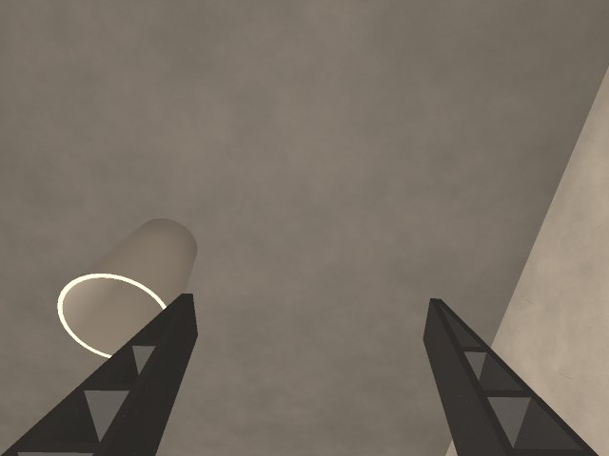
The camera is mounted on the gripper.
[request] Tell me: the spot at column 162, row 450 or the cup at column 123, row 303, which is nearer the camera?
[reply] cup at column 123, row 303
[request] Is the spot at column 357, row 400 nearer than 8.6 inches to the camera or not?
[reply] No.
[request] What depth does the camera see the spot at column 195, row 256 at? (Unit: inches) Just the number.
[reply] 14
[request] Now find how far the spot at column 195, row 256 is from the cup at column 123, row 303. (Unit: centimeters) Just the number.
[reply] 7
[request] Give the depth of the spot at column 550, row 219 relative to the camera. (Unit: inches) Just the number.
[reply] 13
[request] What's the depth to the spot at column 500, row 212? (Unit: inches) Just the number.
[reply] 13
